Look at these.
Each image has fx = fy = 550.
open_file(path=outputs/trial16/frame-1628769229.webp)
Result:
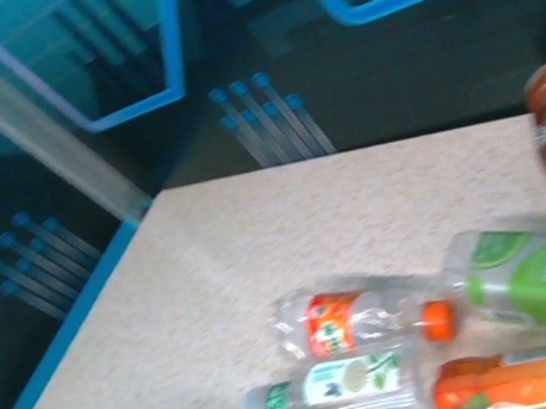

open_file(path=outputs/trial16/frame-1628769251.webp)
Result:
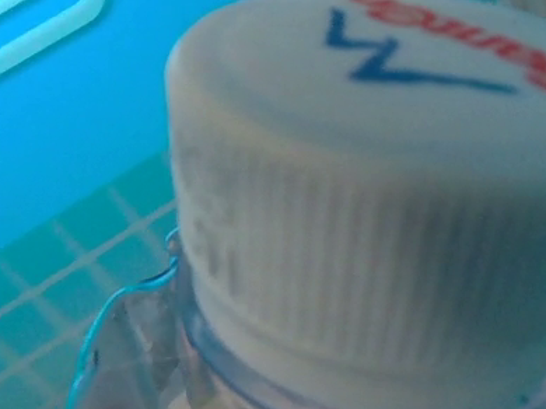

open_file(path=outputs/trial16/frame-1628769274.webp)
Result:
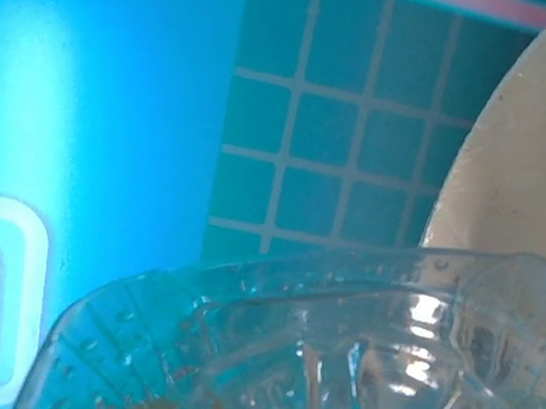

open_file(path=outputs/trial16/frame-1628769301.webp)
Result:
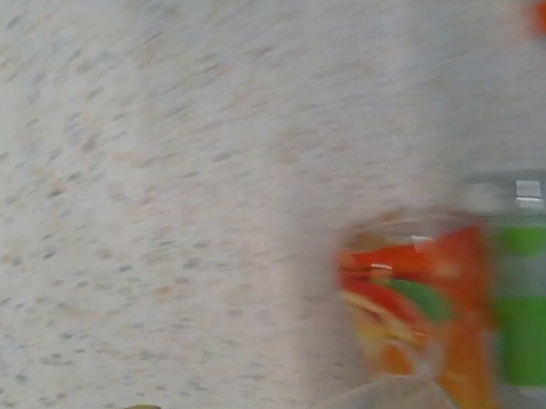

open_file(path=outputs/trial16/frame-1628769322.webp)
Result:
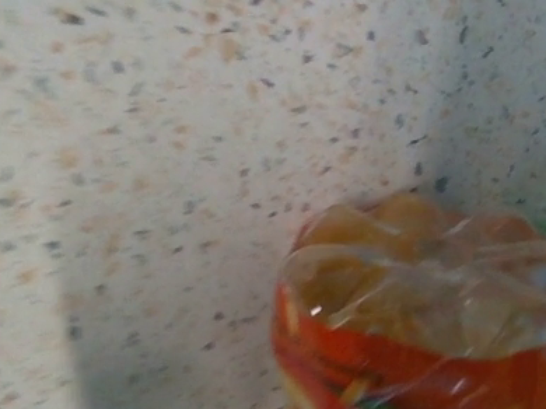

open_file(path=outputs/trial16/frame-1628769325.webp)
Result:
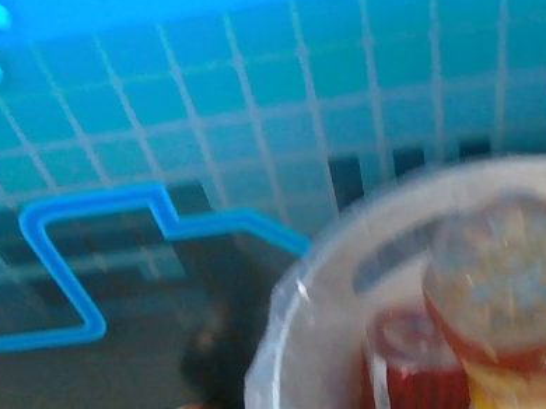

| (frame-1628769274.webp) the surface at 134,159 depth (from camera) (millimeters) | 280 |
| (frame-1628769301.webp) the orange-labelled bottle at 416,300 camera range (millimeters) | 194 |
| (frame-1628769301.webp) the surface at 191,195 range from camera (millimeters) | 226 |
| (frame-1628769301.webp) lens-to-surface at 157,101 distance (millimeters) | 221 |
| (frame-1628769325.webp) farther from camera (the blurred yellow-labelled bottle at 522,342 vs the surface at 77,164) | surface at 77,164 |
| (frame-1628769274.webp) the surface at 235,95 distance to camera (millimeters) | 273 |
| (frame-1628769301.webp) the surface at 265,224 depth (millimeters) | 236 |
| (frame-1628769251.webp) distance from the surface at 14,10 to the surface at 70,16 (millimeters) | 25 |
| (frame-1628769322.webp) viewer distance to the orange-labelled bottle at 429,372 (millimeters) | 82 |
